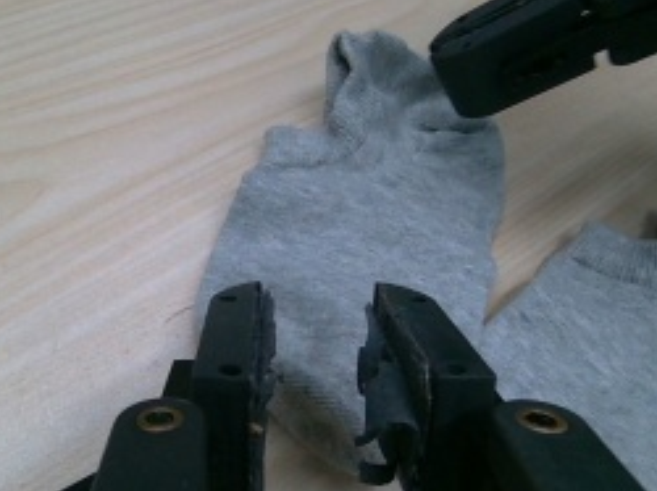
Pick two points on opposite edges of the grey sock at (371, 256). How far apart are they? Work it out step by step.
Actual span ~ 8.2 cm
Edges: (251, 171), (476, 330)
Apparent span = sqrt((476 - 251)**2 + (330 - 171)**2) = 276 px
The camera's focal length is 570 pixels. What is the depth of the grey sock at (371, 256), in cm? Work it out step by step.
Depth = focal length * actual span / apparent span = 570 * 8.2 / 276 = 16.9 cm
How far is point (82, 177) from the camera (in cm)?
17.3
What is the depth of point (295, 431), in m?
0.128
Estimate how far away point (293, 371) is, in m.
0.131
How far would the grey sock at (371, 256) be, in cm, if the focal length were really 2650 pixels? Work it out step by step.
Depth = focal length * actual span / apparent span = 2650 * 8.2 / 276 = 78.7 cm
